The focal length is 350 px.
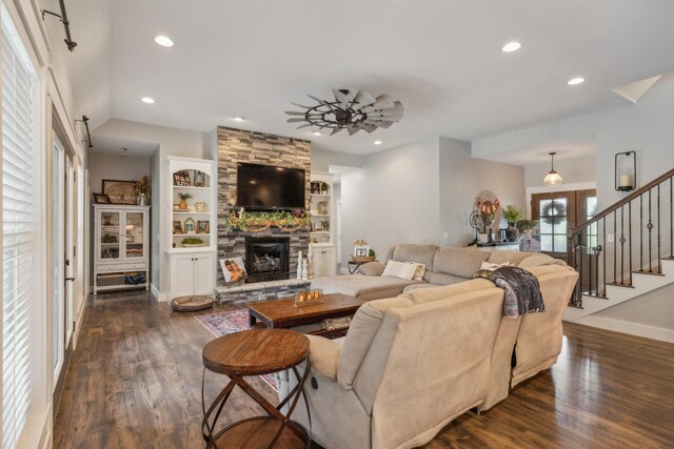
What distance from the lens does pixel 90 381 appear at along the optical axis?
2973 mm

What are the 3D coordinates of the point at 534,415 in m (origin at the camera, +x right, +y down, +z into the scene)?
(1.38, 1.34, 2.45)

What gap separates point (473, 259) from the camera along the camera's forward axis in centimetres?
485

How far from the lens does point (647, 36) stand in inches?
122

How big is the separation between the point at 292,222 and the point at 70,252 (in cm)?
358

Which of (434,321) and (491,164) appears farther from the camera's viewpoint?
(491,164)

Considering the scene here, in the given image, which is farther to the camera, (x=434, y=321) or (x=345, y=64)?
(x=345, y=64)

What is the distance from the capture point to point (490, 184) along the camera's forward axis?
739 centimetres

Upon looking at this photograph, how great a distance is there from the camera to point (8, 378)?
1459mm

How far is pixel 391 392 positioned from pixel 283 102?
403 cm

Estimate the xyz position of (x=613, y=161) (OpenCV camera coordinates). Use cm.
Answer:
(394, -90, 500)

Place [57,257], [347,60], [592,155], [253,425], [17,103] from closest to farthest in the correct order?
[17,103] → [253,425] → [57,257] → [347,60] → [592,155]

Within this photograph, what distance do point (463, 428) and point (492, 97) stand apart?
3.97 meters

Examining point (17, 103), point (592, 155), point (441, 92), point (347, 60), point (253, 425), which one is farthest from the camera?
point (592, 155)

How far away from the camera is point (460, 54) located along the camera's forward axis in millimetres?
3443

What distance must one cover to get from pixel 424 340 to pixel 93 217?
7046 mm

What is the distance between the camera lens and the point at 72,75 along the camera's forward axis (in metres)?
3.34

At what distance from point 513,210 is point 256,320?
6.05 meters

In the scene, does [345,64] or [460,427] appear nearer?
[460,427]

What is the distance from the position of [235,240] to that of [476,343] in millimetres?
4805

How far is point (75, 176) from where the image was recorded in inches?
163

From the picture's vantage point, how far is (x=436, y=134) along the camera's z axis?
251 inches

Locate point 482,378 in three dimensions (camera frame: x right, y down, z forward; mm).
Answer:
(983, 1037, 2363)
